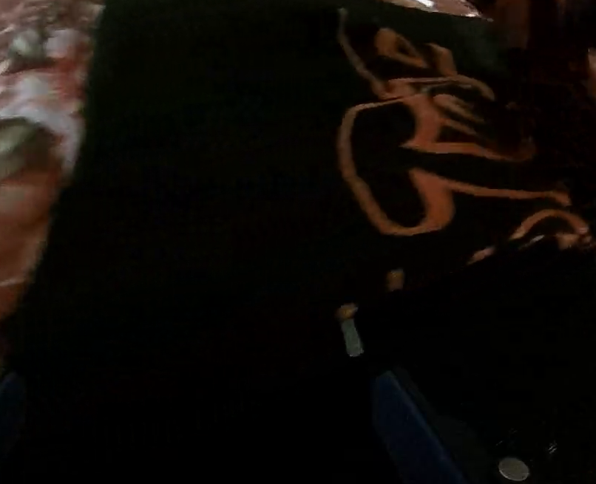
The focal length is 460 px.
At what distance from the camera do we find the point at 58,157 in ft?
0.725

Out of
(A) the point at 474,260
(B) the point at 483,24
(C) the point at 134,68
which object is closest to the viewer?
(A) the point at 474,260

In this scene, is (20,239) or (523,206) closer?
(20,239)

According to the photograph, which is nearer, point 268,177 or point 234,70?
point 268,177

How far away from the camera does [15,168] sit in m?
0.211

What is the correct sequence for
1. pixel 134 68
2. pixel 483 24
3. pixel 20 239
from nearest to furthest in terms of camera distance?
pixel 20 239, pixel 134 68, pixel 483 24

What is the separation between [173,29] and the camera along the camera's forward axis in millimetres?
283

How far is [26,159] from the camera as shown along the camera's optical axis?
21.5cm

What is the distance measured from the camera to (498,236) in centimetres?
22.4

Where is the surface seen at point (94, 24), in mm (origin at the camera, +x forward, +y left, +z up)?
(293, 147, 169)

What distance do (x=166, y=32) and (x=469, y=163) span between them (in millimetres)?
212

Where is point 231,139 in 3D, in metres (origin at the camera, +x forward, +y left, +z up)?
(0.236, 0.034, 0.055)

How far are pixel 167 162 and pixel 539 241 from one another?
20.6cm

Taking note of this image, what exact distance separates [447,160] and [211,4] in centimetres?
21.0

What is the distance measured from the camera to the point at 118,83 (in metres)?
0.245

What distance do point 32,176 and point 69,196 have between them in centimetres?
3.7

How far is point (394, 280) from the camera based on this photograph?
212mm

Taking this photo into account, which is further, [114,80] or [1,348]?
[114,80]

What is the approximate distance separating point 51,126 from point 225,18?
14.9 cm

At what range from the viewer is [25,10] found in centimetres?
28.9

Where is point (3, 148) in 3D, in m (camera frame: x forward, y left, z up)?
(0.214, 0.164, 0.055)

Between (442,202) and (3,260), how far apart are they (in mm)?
223

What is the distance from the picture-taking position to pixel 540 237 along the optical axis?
0.229 metres
